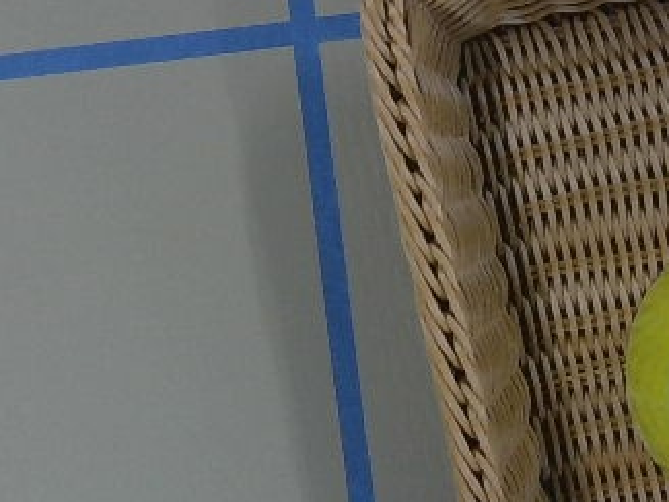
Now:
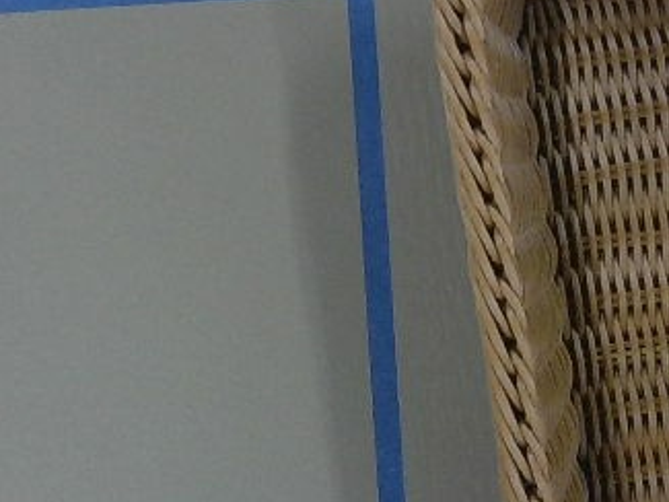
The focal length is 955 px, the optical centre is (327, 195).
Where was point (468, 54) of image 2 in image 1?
[401, 102]
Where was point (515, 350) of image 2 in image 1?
[465, 381]
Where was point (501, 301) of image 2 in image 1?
[448, 335]
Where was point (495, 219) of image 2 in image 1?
[437, 256]
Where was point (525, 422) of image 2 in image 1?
[479, 450]
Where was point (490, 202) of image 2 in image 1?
[432, 241]
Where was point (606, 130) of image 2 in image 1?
[546, 163]
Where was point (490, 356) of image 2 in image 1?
[441, 389]
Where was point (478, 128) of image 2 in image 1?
[416, 171]
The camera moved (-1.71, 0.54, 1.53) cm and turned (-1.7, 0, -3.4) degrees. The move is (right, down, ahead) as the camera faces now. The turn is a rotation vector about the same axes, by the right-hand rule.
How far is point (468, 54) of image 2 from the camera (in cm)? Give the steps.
Same point in image 1: (401, 102)
Lens distortion: small
Corrected for the turn = (401, 102) rotated by (1.7, 0, 3.4) degrees = (407, 78)
Disparity in x = 407 − 468 = -61 px
Pixels from centre = 407 − 327 = 80 px
Depth = (focal length × move right − pixels from centre × move ahead) ÷ disparity = (955 × (-1.71) − 80 × 1.53) ÷ (-61) = (-1633.05 − 122.4) ÷ (-61) = -1755.45 ÷ (-61) = 28.8 cm
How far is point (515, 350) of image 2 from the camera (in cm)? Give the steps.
Same point in image 1: (465, 381)
Lens distortion: small
Corrected for the turn = (465, 381) rotated by (1.7, 0, 3.4) degrees = (454, 360)
Disparity in x = 454 − 515 = -61 px
Pixels from centre = 454 − 327 = 127 px
Depth = (focal length × move right − pixels from centre × move ahead) ÷ disparity = (955 × (-1.71) − 127 × 1.53) ÷ (-61) = (-1633.05 − 194.31) ÷ (-61) = -1827.36 ÷ (-61) = 30.0 cm
